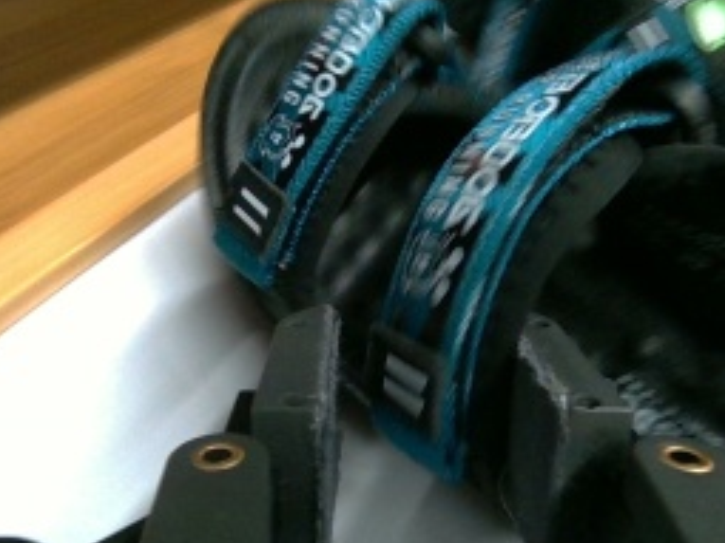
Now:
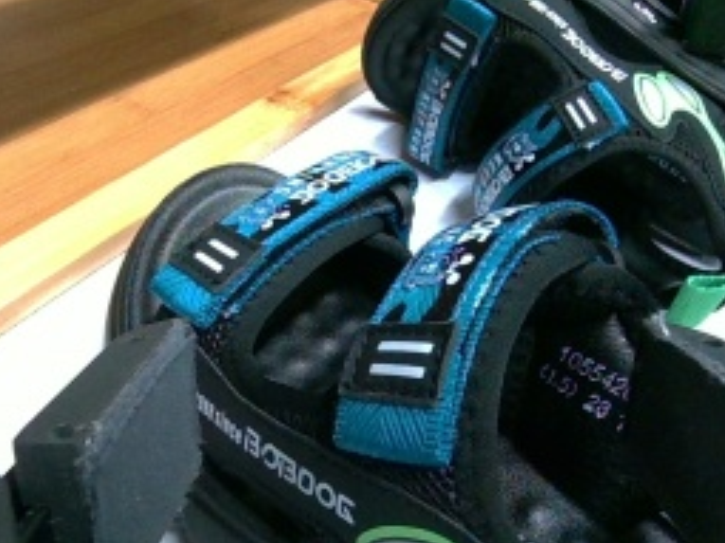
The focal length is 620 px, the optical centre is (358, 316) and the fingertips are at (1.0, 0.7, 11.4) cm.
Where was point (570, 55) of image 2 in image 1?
out of view
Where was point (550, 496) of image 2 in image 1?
[662, 326]
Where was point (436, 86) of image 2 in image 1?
[509, 14]
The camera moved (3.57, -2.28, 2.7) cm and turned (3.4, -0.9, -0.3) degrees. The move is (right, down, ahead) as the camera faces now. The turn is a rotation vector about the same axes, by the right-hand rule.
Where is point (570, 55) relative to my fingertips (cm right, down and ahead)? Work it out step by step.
In image 1: out of view, so can't triangulate
Estimated depth ≈ 20.3 cm
Right of the camera = (x − centre x) × depth / focal length = (570 − 358) × 20.3 / 620 = 6.9 cm
Down from the camera = (y − centre y) × depth / focal length = (55 − 316) × 20.3 / 620 = -8.5 cm
From the fingertips = (right, down, depth) − fingertips = (6.9, -8.5, 20.3) − (1.0, 0.7, 11.4) = (5.9, -9.2, 8.9) cm
If I closed now, would that point be between the fingertips? no
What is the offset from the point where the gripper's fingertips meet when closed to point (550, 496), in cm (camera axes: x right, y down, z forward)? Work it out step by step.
In image 1: (662, 326)
Lens distortion: small
Corrected for the turn = (662, 326) rotated by (-3.4, 0.9, 0.3) degrees = (675, 365)
Parallax in y = 365 − 496 = -131 px
Pixels from centre = 365 − 316 = 49 px
Depth = (focal length × move down − pixels from centre × move ahead) / parallax = (620 × (-2.28) − 49 × 2.7) / (-131) = (-1413.6 − 132.3) / (-131) = -1545.9 / (-131) = 11.8 cm
Right of the camera = (x − centre x) × depth / focal length = (550 − 358) × 11.8 / 620 = 3.7 cm
Down from the camera = (y − centre y) × depth / focal length = (496 − 316) × 11.8 / 620 = 3.4 cm
From the fingertips = (right, down, depth) − fingertips = (3.7, 3.4, 11.8) − (1.0, 0.7, 11.4) = (2.7, 2.7, 0.4) cm
If I closed now, would that point be between the fingertips? no
